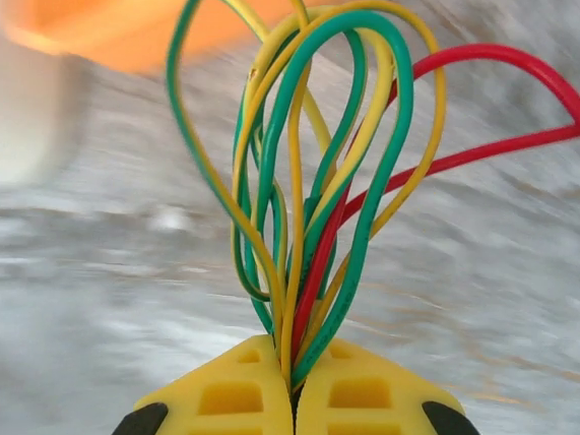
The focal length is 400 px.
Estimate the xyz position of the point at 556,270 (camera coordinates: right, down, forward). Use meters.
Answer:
(0.108, 0.022, 0.160)

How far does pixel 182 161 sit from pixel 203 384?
0.652 ft

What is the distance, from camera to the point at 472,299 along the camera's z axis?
0.565 ft

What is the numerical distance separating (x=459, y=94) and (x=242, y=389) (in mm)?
168

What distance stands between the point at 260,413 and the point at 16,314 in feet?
1.051

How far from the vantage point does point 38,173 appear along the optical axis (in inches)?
11.84

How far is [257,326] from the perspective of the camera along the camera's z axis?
8.47 inches

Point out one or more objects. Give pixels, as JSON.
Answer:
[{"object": "cables", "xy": [308, 168]}]

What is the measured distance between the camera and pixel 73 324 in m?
0.276

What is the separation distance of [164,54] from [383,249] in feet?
0.562

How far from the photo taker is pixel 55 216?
29.8 centimetres

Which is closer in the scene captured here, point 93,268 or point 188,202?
point 188,202

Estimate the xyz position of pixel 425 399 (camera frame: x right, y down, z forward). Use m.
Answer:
(0.022, 0.029, 0.064)

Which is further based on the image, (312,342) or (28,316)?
(28,316)

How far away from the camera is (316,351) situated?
0.075 m

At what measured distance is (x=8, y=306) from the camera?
30.9 cm

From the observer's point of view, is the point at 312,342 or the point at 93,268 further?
the point at 93,268

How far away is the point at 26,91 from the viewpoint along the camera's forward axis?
25.8 centimetres
